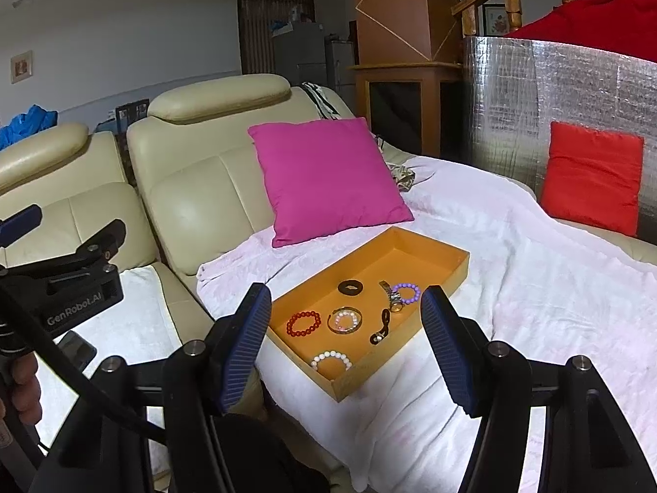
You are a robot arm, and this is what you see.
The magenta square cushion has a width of 35.8 centimeters.
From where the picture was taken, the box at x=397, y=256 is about 67.8 centimeters away.
